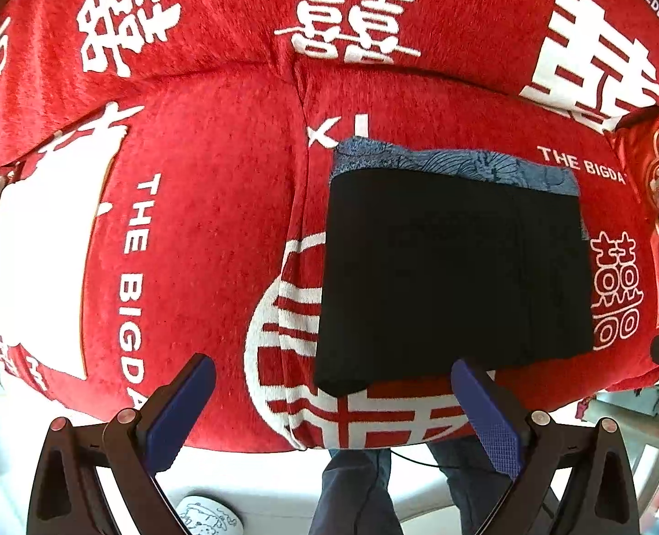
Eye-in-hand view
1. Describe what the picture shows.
A two-jawed gripper is held over a red cushioned surface with white lettering, where a folded black cloth with a patterned blue-grey band is lying, and someone's legs and a white shoe are visible below.
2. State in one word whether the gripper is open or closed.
Open.
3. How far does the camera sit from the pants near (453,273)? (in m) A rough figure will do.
approximately 0.20 m
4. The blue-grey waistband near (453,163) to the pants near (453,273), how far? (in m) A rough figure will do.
approximately 0.10 m
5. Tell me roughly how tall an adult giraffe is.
An adult giraffe is roughly 4.3 to 5.5 metres tall.
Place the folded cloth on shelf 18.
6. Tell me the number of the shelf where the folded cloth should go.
The folded cloth should go on shelf 18.
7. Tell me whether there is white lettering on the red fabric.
Yes, the red fabric has white lettering on it.
